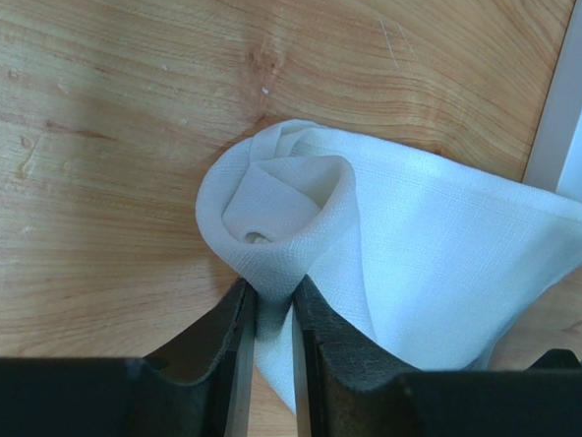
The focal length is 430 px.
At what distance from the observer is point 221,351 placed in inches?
3.14

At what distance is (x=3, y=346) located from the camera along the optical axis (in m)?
0.138

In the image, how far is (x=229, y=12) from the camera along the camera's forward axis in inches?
5.40

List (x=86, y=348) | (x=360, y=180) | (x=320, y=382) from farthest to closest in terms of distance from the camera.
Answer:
(x=360, y=180) → (x=86, y=348) → (x=320, y=382)

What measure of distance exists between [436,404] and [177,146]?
0.418 ft

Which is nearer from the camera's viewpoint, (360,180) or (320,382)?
(320,382)

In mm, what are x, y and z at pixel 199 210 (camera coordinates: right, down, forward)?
(-32, -3, 145)

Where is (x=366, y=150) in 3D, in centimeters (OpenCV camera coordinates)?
(3.0, -2.7, 17.2)

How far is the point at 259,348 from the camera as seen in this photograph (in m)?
0.152

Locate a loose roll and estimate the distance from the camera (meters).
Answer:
[284,201], 0.151 meters

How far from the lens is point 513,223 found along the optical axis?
0.684 feet

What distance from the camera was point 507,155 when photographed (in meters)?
0.213

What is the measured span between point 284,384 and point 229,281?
0.168ft

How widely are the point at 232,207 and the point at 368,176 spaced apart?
6.1 centimetres

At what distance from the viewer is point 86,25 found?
12.1 cm

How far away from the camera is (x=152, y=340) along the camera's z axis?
16.1 centimetres

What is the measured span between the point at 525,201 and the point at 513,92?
0.169 feet

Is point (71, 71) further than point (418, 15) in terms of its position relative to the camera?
No
